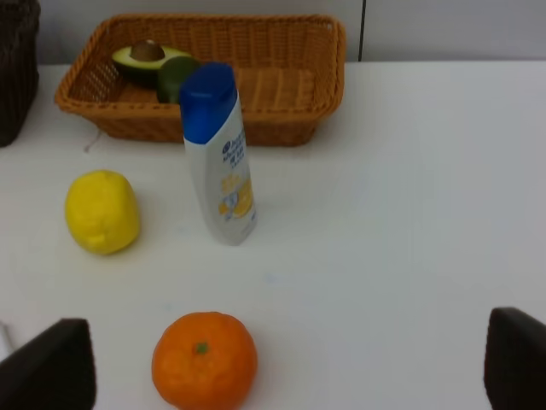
(1) what is distance between the spot at <543, 191> and the spot at <72, 334>
A. 48.3cm
B. 101.2cm
Solution: A
(2) Estimate the camera's range to the spot at <417, 383>.
A. 59.5cm
B. 37.7cm
Solution: B
(3) I need to know which is nearer the camera, the spot at <543, 191> or the spot at <524, 109>.
A. the spot at <524, 109>
B. the spot at <543, 191>
Solution: B
(4) depth from camera for the spot at <280, 325>
A. 12.3cm
B. 22.6cm
C. 6.6cm
D. 41.6cm
Solution: D
(5) For my depth test, please say which of the spot at <339, 224> and the spot at <72, 334> is the farther object.
A. the spot at <339, 224>
B. the spot at <72, 334>
Solution: A
(6) Guess how far the spot at <375, 245> is from the lens.
A. 46.0cm
B. 24.4cm
Solution: A
(7) What's the distance between the spot at <339, 224> and the spot at <417, 383>?
A. 15.8cm
B. 7.8cm
Solution: A
